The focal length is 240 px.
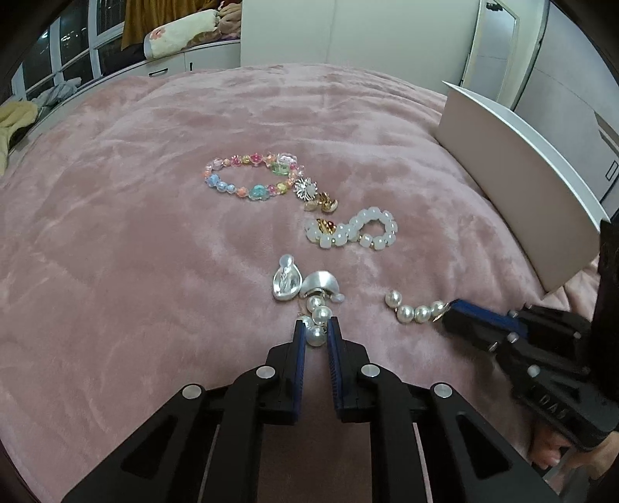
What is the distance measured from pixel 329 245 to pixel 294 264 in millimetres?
29

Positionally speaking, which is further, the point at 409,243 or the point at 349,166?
the point at 349,166

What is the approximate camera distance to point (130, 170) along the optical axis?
0.560 ft

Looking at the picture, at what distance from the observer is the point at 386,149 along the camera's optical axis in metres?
0.239

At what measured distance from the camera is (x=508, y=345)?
0.093m

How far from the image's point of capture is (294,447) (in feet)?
0.302

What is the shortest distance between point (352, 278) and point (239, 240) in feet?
0.257

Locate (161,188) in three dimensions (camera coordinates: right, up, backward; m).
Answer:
(-0.127, 0.066, -0.165)

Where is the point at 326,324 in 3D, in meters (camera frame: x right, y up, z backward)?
(0.008, -0.032, -0.128)

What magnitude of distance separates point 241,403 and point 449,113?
382 millimetres

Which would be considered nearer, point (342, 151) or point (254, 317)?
point (254, 317)

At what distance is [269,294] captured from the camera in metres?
0.136

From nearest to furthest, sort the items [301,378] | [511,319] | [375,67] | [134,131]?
[301,378], [511,319], [134,131], [375,67]

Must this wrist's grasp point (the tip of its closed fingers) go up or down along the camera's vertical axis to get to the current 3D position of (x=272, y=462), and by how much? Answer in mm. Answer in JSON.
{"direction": "down", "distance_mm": 61}

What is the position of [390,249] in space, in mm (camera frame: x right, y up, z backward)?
(57, 12, -167)

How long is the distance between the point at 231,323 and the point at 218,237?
0.199 feet

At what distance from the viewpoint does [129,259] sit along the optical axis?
0.127 meters

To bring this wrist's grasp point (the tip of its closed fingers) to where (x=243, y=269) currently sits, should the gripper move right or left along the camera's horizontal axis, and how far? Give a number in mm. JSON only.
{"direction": "left", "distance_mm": 41}

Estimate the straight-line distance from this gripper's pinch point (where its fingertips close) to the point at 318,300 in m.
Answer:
0.017

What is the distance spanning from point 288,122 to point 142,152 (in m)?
0.174

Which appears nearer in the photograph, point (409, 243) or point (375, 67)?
point (409, 243)

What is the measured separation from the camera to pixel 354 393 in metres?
0.071

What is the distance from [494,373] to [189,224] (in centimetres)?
24.4

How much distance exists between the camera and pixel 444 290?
0.151 meters

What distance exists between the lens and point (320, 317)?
5.11 inches

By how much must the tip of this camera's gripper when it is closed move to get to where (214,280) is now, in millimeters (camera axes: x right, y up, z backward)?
(-58, 26, -4)

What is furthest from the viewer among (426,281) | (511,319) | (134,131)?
(134,131)
